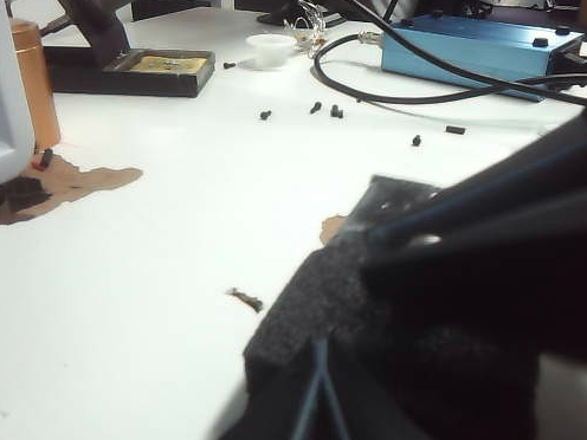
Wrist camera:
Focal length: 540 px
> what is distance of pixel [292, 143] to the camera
That's 31.4 cm.
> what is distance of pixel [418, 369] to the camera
That's 11.3 cm.
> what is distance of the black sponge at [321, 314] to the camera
That's 12.6 cm.
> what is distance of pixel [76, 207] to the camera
That's 24.8 cm.
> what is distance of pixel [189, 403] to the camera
That's 14.7 cm.
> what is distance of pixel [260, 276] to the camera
That's 19.7 cm.
